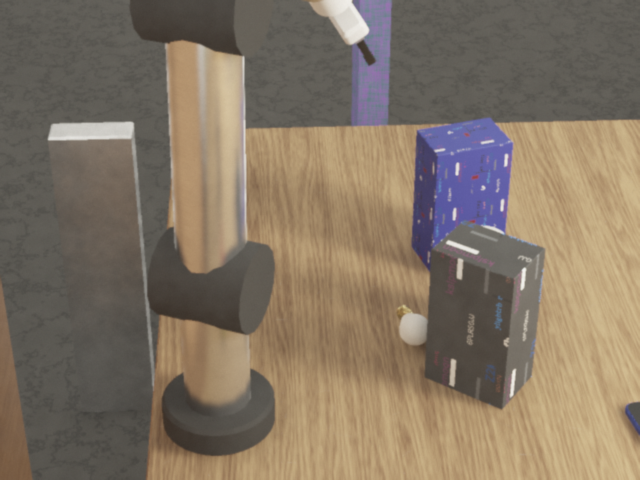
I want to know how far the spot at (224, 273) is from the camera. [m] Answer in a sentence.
The picture puts the spot at (224, 273) at a depth of 1.31 meters.

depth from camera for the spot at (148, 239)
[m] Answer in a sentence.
Along the camera's viewing axis, the spot at (148, 239) is 3.39 meters out.

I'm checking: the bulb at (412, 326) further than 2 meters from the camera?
Nope

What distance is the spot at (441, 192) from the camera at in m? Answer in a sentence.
The spot at (441, 192) appears at a camera distance of 1.63 meters.

